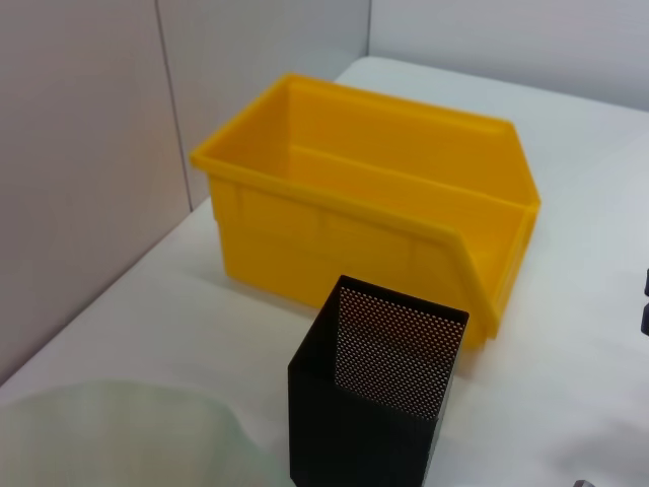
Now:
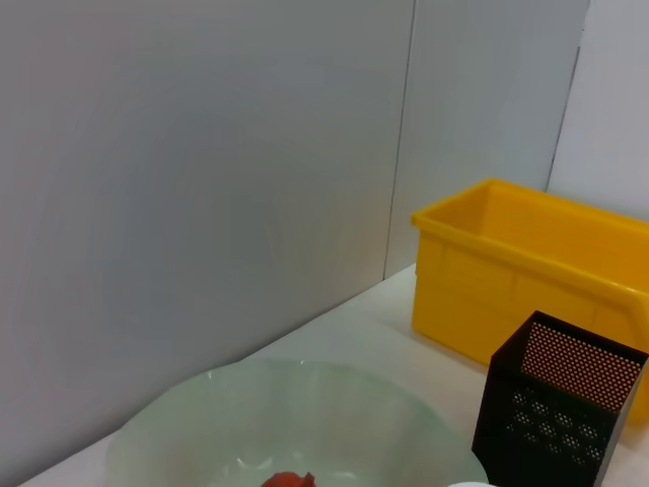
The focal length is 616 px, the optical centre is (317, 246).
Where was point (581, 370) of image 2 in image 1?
[401, 334]
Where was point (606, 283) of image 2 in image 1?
[420, 220]
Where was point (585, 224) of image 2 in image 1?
[399, 122]
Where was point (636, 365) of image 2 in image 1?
[457, 325]
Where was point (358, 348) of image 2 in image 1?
[163, 318]
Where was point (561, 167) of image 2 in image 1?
[380, 22]
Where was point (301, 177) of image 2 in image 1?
[22, 131]
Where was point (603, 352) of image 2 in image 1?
[422, 315]
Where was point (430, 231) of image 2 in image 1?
[216, 173]
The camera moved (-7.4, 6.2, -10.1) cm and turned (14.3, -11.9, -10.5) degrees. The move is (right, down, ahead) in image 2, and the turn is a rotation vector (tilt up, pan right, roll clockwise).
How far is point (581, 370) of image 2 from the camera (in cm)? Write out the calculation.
Match in image 1: (401, 334)
Lens distortion: small
With the camera's turn undone = (401, 334) rotated by (-14.3, 11.9, 10.5) degrees = (513, 538)
Parallax in y = 538 - 370 = 168 px
Pixels from centre = 538 - 246 = 292 px
Depth = (focal length * move down - pixels from centre * move ahead) / parallax = (616 * 6.2 - 292 * (-10.1)) / 168 = (3819.2 - (-2949.2)) / 168 = 6768.4 / 168 = 40.3 cm
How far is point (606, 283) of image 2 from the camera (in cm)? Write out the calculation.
Match in image 1: (420, 220)
Lens distortion: small
With the camera's turn undone = (420, 220) rotated by (-14.3, 11.9, 10.5) degrees = (551, 412)
Parallax in y = 412 - 283 = 129 px
Pixels from centre = 412 - 246 = 166 px
Depth = (focal length * move down - pixels from centre * move ahead) / parallax = (616 * 6.2 - 166 * (-10.1)) / 129 = (3819.2 - (-1676.6)) / 129 = 5495.8 / 129 = 42.6 cm
